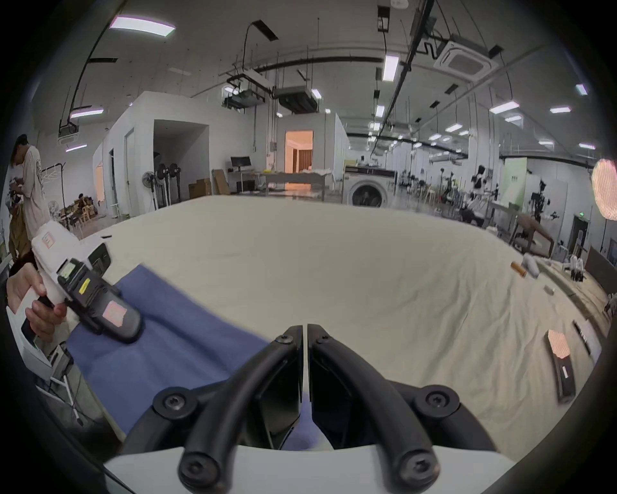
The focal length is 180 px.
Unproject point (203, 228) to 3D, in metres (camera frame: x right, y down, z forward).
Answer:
(-0.365, -0.068, 0.566)

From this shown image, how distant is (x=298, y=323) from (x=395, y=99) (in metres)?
7.380

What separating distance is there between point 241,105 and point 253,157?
207.5cm

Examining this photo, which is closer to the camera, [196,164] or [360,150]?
[196,164]

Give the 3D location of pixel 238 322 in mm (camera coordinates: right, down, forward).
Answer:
(-94, 100, 220)

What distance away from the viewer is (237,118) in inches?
201.96

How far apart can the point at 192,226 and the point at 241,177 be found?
5.805 meters

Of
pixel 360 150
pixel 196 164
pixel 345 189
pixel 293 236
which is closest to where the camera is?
pixel 293 236

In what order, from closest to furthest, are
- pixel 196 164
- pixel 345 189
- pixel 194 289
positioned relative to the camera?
pixel 194 289, pixel 345 189, pixel 196 164

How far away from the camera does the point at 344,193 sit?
2.036 m

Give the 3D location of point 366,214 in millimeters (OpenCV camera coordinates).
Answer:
(258, -146, 781)

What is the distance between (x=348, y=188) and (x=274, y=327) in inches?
78.85

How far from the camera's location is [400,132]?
21.213ft

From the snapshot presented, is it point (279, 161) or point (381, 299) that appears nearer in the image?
point (381, 299)

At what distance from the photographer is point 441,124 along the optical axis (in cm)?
546.7

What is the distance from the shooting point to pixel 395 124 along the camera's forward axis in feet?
20.941

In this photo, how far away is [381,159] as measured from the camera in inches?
272.81

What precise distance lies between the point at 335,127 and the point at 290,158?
2.203 meters

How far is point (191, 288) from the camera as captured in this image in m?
0.274

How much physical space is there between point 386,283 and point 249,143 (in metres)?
7.331

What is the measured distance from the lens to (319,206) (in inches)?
36.67

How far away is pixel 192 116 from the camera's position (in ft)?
11.530

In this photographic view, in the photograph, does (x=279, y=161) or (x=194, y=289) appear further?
(x=279, y=161)
